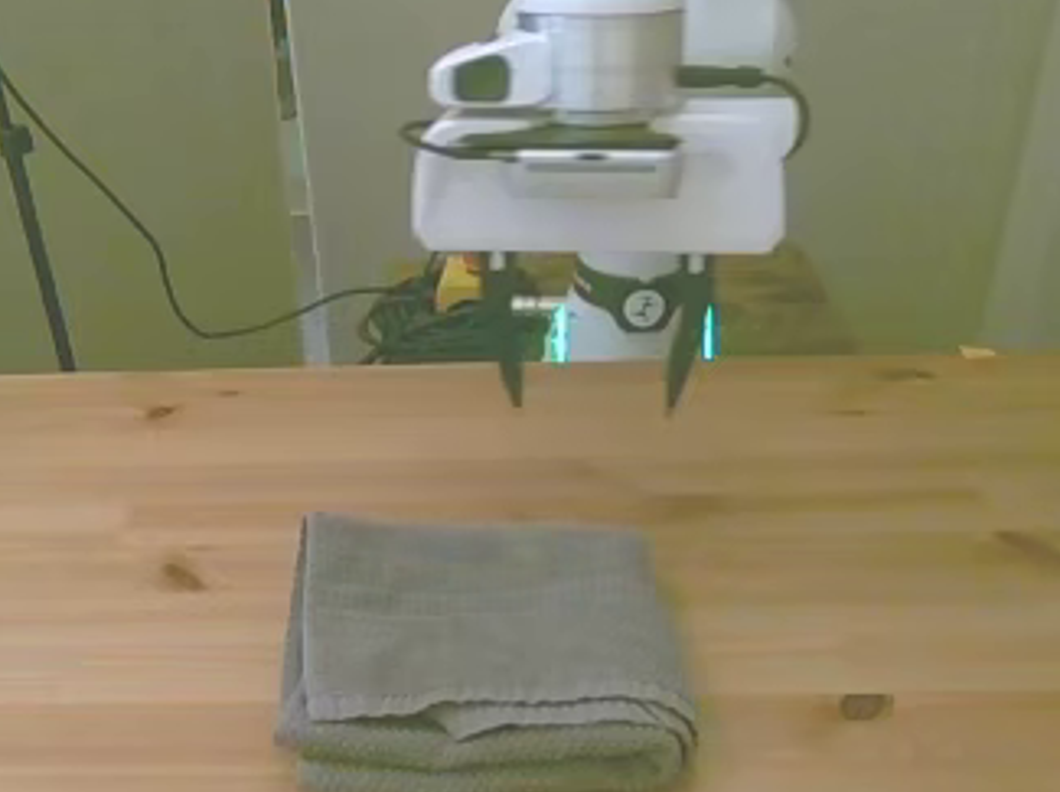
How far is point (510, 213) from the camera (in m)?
0.689
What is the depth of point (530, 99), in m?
0.645
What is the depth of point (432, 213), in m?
0.695
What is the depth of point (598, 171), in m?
0.676
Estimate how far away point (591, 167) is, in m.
0.676
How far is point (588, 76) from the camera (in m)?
0.630
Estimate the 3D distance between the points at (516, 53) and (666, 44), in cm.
7.4
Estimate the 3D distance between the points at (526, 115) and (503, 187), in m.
0.042
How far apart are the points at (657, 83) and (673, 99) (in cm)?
1.8
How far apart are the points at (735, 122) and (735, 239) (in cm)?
6.1
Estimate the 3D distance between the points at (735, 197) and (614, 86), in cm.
9.0
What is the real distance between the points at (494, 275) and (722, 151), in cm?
13.8
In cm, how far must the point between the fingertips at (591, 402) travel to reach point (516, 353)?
5.5
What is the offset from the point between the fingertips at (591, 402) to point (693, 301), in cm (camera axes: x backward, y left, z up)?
4.4, -5.0, 5.3
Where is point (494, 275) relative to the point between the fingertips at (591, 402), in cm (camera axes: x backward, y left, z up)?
3.4, 5.8, 6.9
